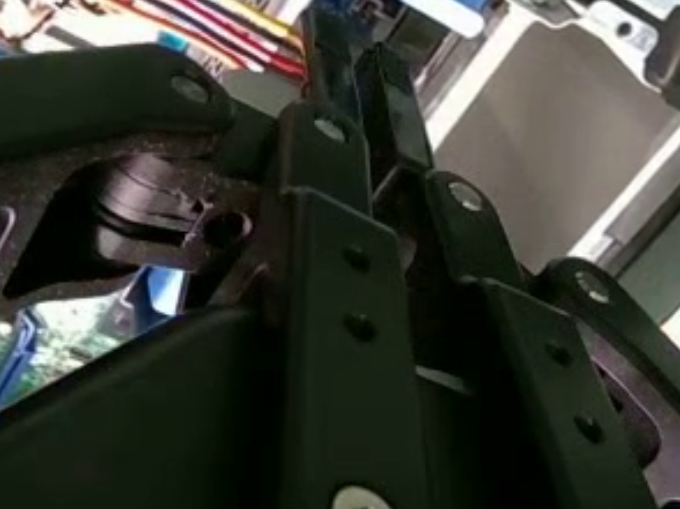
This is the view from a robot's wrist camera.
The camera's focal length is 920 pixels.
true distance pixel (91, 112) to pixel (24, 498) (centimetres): 4.6
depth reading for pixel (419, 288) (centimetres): 11.9
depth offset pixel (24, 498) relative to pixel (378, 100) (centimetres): -8.2
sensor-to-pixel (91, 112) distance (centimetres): 9.6
